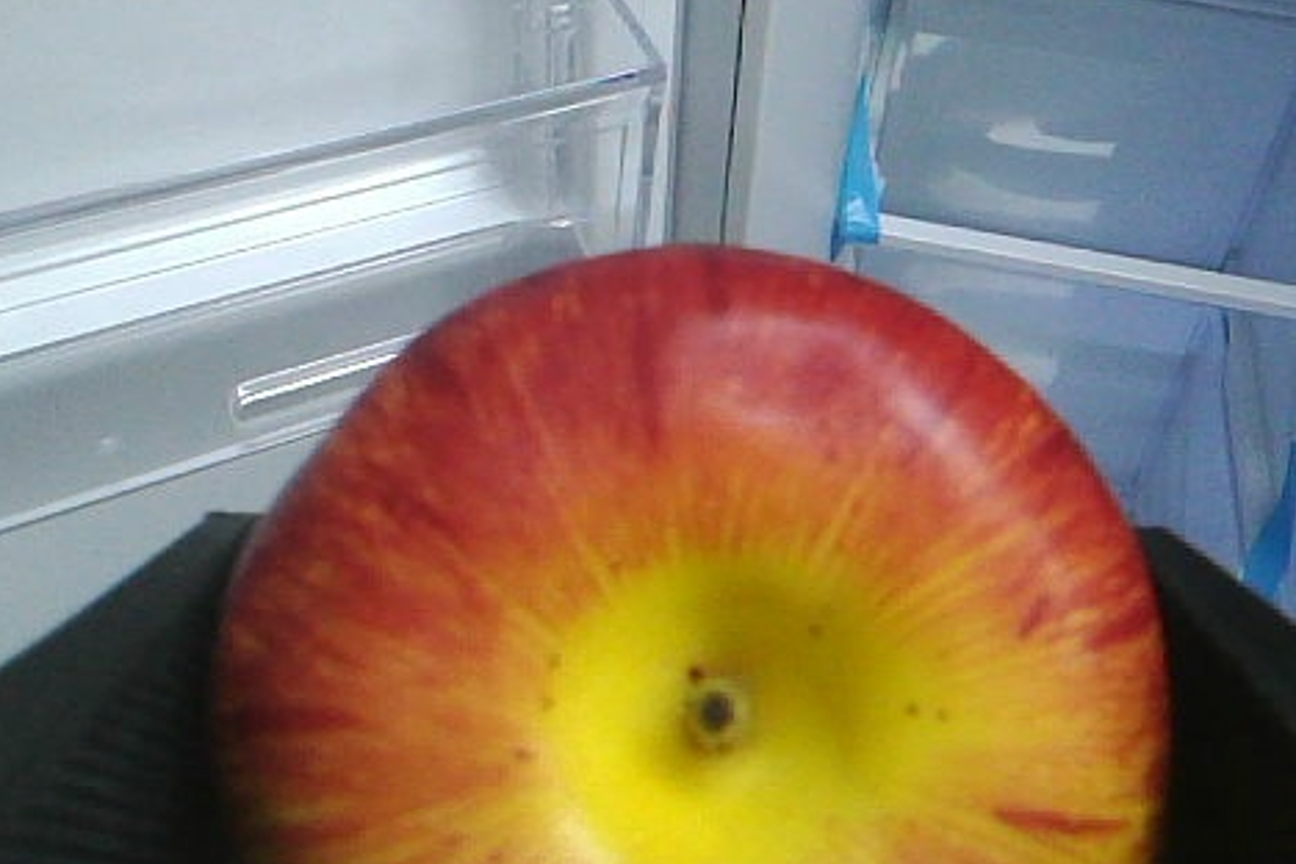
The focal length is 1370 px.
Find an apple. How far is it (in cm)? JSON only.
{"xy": [699, 602], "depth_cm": 9.4}
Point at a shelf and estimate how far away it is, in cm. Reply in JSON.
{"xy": [1142, 275], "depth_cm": 74.1}
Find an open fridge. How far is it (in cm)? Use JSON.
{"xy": [1142, 73], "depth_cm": 109.4}
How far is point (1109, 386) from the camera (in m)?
1.28
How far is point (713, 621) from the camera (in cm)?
9.4
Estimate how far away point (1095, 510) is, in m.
0.10
